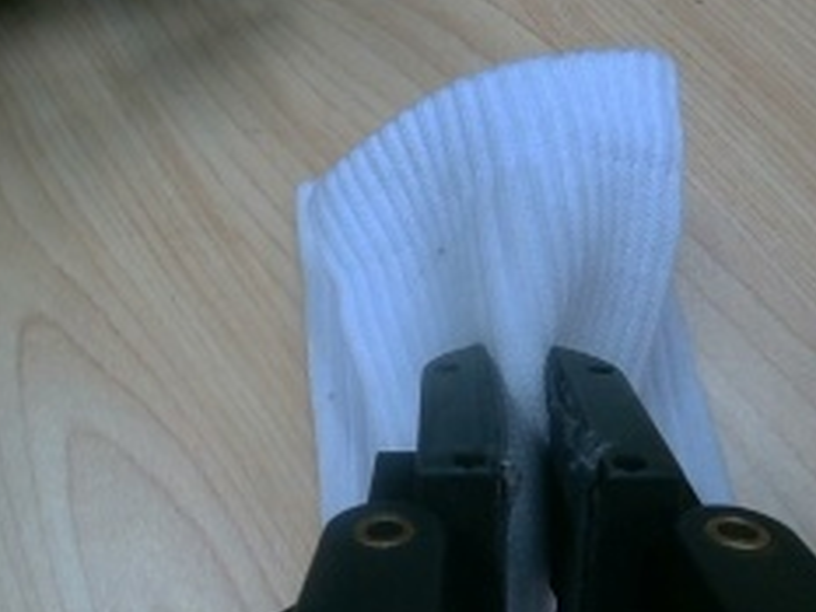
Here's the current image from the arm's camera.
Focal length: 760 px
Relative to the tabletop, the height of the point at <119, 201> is 0.0cm.
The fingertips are 2.8cm off the tabletop.
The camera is 13.4cm above the tabletop.
